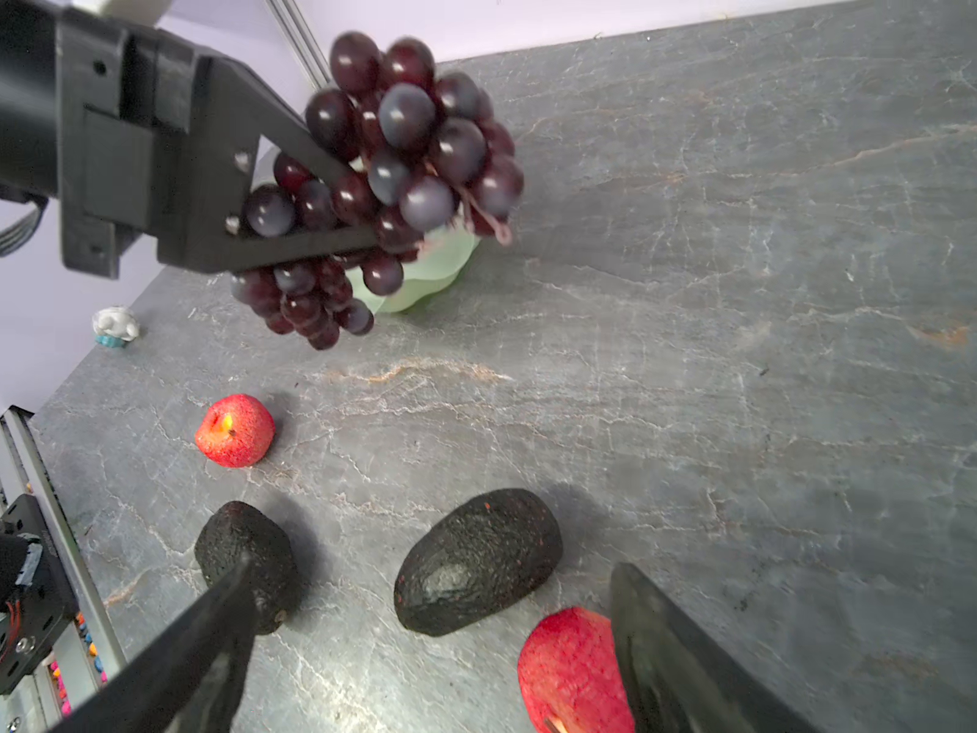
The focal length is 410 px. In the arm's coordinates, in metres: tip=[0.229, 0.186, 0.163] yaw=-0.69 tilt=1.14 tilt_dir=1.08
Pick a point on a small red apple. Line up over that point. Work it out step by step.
Small red apple: pixel (575, 672)
Going straight down, the gripper lands at: (530, 628)
Offset right in the picture: about 0.018 m
Offset up in the picture: about -0.015 m
Picture right, in the arm's axes = (cos(yaw), sin(yaw)) = (cos(-0.69), sin(-0.69)) = (0.771, -0.637)
Picture up, in the arm's axes = (-sin(yaw), cos(yaw)) = (0.637, 0.771)
Move = offset right * picture right + offset up * picture up = 0.018 * (0.771, -0.637) + (-0.015) * (0.637, 0.771) = (0.004, -0.023) m
Target = tip + move = (0.229, 0.186) + (0.004, -0.023) = (0.233, 0.163) m
Distance to move = sqrt(0.004^2 + (-0.023)^2) = 0.023 m
Lined up before moving (within 0.02 m)? 0.023 >= 0.02, so no
